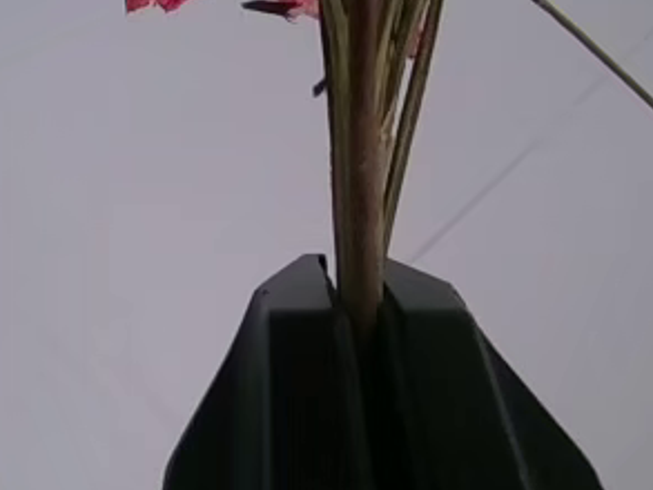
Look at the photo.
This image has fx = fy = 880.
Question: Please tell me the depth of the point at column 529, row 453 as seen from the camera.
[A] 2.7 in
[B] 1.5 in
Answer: A

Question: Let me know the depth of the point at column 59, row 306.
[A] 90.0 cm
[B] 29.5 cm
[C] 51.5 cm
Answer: C

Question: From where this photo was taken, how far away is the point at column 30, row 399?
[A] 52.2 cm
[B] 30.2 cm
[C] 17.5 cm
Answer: A

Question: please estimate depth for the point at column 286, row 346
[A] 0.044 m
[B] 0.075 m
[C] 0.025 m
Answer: B

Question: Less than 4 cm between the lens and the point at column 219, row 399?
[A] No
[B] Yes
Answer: A

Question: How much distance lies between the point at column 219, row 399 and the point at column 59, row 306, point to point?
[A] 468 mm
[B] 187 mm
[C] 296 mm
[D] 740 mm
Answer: A

